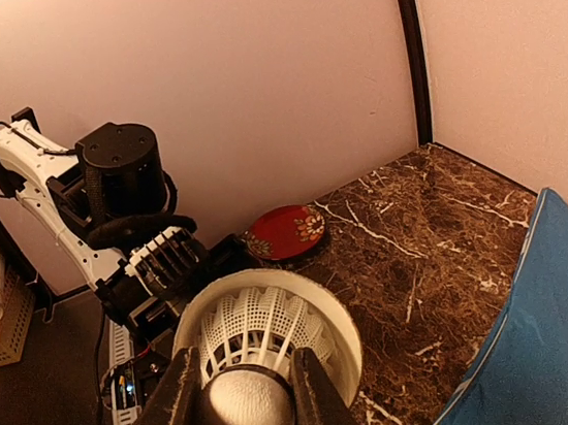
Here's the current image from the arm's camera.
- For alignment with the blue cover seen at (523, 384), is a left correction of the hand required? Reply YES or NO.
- NO
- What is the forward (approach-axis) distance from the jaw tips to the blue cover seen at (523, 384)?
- 8.6 centimetres
